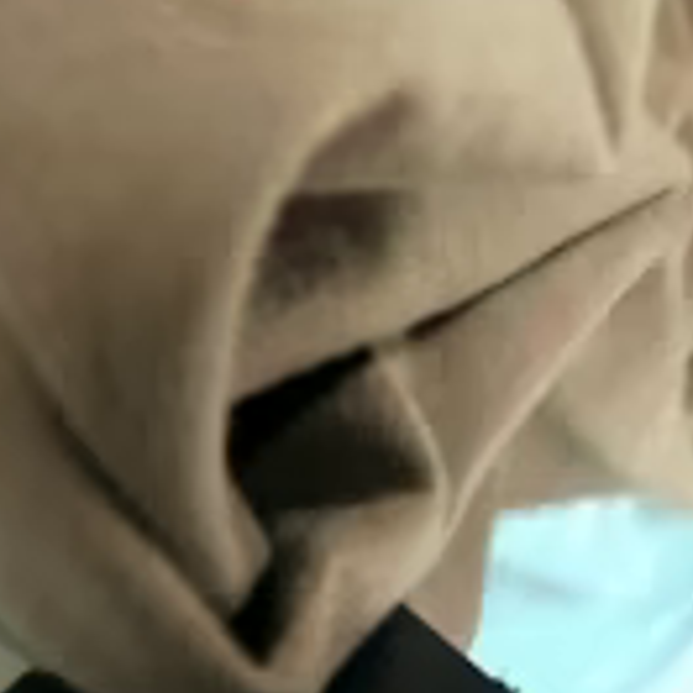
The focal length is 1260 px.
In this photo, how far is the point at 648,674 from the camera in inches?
15.47

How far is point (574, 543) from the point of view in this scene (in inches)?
13.50

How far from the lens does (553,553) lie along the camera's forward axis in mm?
336

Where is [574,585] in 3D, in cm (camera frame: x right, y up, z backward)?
(6.2, -6.6, -34.9)

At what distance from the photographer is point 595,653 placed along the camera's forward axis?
366mm

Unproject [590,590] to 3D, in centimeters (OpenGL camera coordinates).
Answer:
(6.8, -6.8, -35.6)

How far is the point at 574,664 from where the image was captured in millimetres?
360

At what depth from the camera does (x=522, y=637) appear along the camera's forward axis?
0.336m

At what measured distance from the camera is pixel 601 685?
1.223ft

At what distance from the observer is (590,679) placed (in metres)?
0.368

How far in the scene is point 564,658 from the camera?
1.164 feet
